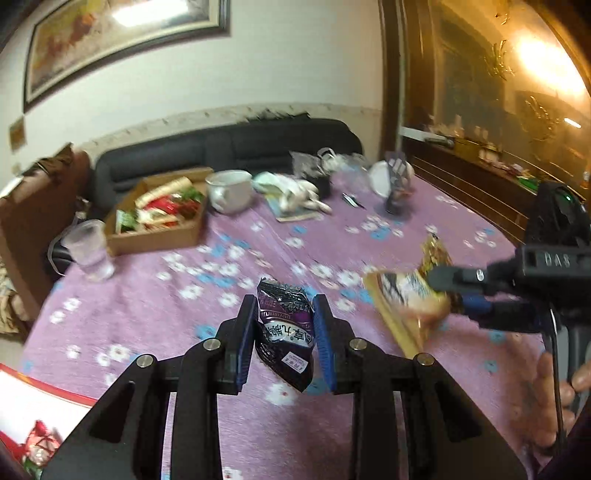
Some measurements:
The white mug or the purple flowered tablecloth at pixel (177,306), farther from camera?
(A) the white mug
(B) the purple flowered tablecloth
Answer: A
Depth comparison between the black sofa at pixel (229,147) and the cardboard box: which is farther?
(A) the black sofa
(B) the cardboard box
Answer: A
Say which is nearer to the lens: the dark purple snack packet or the phone stand.
(A) the phone stand
(B) the dark purple snack packet
Answer: B
i need the depth for the soft toy
(A) 40.4 centimetres
(B) 66.0 centimetres
Answer: A
